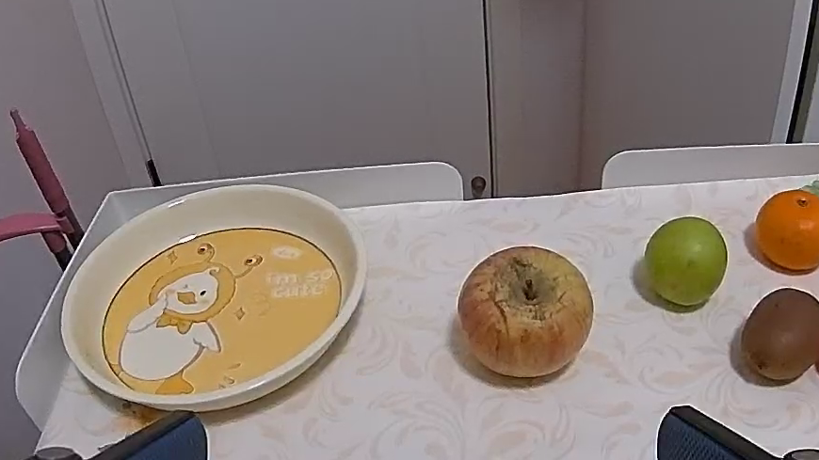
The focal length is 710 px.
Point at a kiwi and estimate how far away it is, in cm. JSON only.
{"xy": [783, 336], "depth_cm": 35.7}
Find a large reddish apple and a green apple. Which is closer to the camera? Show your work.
Large reddish apple: pixel (522, 307), depth ≈ 35.8 cm
Green apple: pixel (684, 251), depth ≈ 39.9 cm
Compare the depths: 35.8 < 39.9
Answer: large reddish apple
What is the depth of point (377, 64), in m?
1.37
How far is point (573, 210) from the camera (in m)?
0.50
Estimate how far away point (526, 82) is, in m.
1.40
